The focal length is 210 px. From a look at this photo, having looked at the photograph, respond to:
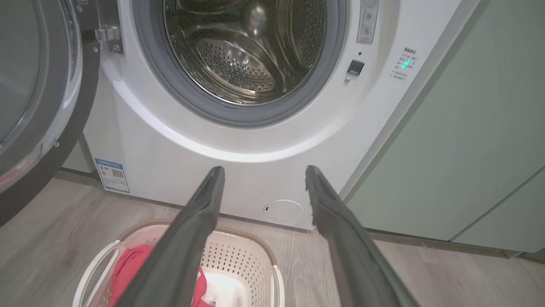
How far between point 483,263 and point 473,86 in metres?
0.78

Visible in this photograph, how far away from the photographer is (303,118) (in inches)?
16.51

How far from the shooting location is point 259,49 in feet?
2.20

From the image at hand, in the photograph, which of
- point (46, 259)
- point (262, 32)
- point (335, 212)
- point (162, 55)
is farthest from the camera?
point (262, 32)

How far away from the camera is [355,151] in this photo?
0.44 meters

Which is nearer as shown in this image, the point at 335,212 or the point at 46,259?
the point at 335,212

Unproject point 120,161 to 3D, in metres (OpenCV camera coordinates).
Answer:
(-0.360, 0.035, 0.492)

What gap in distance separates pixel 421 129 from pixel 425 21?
0.20 meters

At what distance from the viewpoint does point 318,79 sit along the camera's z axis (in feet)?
1.21

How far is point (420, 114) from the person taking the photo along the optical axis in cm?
38.5

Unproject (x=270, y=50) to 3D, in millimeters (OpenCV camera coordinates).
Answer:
(-4, -311, 675)

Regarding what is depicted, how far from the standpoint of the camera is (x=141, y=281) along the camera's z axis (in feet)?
0.18

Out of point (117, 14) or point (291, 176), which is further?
point (291, 176)

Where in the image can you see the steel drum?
[251, 46]

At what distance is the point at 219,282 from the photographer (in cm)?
47.3

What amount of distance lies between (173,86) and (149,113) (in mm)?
86

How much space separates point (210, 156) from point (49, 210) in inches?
18.46

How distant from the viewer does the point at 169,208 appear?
23.76 inches
